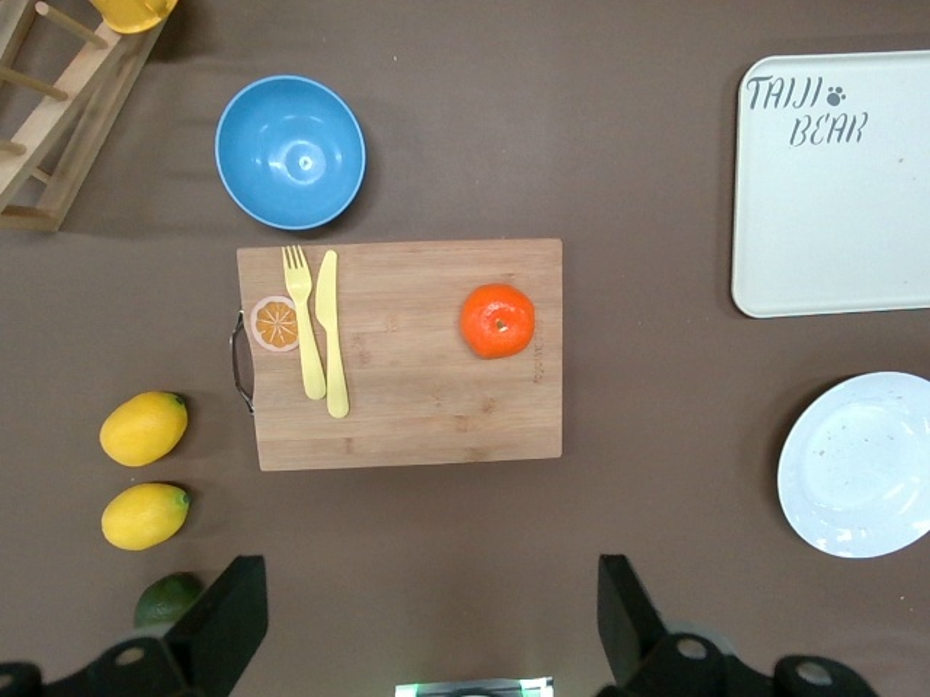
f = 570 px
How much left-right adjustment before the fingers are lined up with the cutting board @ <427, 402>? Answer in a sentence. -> The left/right displacement of the cutting board @ <427, 402> relative to the tool tip is 3.6 centimetres left.
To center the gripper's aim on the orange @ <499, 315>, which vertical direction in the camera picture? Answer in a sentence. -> To point right at the orange @ <499, 315>, the image-frame shift for the gripper is up.
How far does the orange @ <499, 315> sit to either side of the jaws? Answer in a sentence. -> The left/right displacement of the orange @ <499, 315> relative to the tool tip is 3.7 centimetres right.
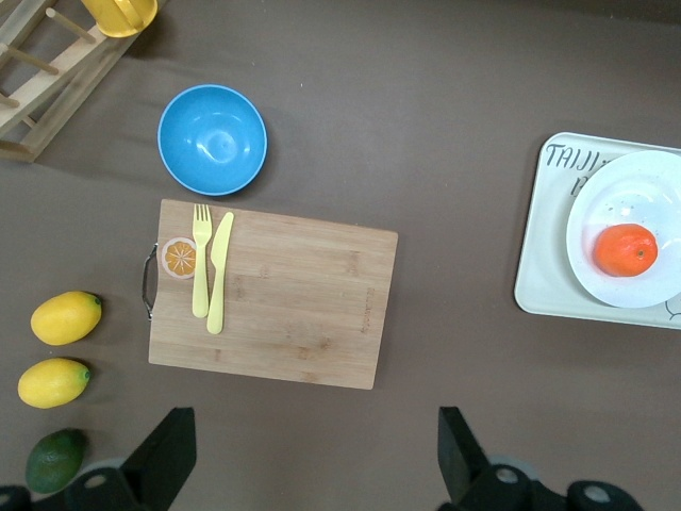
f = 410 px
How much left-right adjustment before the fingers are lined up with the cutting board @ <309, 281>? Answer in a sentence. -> The left/right displacement of the cutting board relative to the tool tip is 4.0 centimetres left.
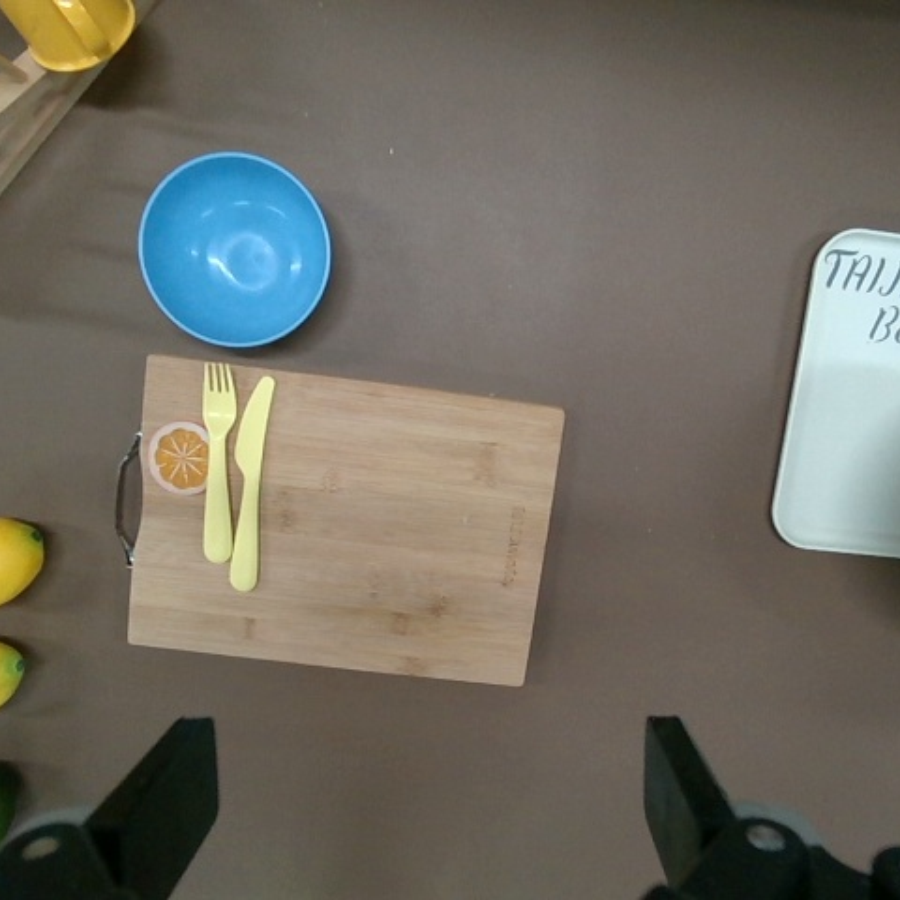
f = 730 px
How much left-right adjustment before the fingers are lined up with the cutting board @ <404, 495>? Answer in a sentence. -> The left/right displacement of the cutting board @ <404, 495> relative to the tool tip is 5.1 centimetres left.
